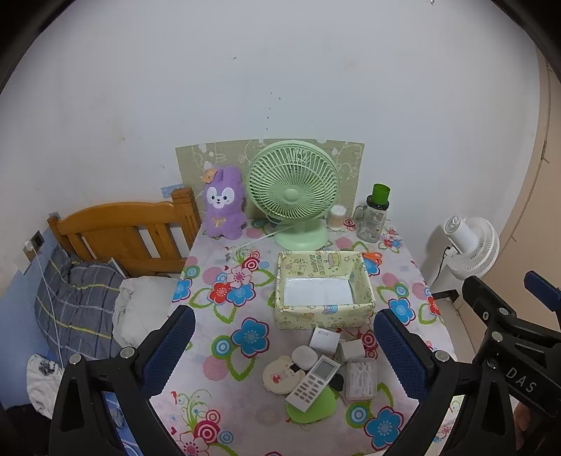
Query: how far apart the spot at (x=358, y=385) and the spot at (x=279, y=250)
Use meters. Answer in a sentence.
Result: Taking depth into account, the spot at (x=358, y=385) and the spot at (x=279, y=250) are 0.427 meters apart.
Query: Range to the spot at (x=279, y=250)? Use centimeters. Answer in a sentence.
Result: The spot at (x=279, y=250) appears at a camera distance of 63.9 centimeters.
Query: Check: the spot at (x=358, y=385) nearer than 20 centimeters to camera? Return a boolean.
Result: false
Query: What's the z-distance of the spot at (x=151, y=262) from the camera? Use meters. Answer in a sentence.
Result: The camera is separated from the spot at (x=151, y=262) by 0.843 meters.
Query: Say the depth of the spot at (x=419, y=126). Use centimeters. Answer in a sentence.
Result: The estimated depth of the spot at (x=419, y=126) from the camera is 53.1 centimeters.
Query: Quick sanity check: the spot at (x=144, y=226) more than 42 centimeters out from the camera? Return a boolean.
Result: true
